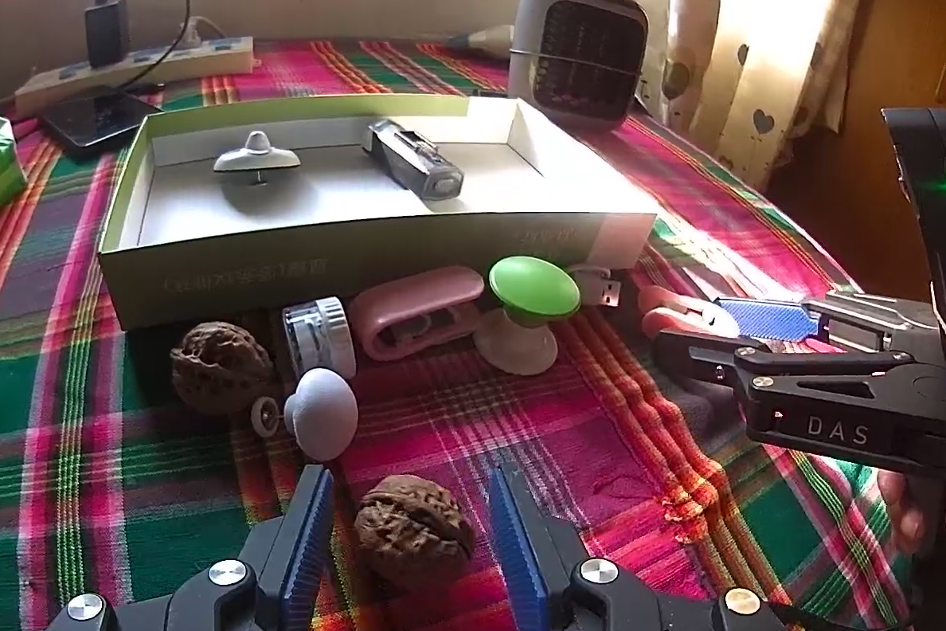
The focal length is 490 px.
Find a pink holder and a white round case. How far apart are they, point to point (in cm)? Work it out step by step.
Pink holder: pixel (411, 315), depth: about 16.2 cm
White round case: pixel (315, 338), depth: about 14.5 cm
Difference across the image: about 3.0 cm
Depth difference = 16.2 - 14.5 = 1.7 cm
Distance = sqrt(difference across the image^2 + depth difference^2) = sqrt(3.0^2 + 1.7^2) = 3.4 cm
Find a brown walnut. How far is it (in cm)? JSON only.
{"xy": [414, 531], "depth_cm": 11.1}
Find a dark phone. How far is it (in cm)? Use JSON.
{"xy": [100, 119], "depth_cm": 28.8}
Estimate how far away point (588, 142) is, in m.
0.367
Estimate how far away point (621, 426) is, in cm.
16.6
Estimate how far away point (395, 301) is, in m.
0.164
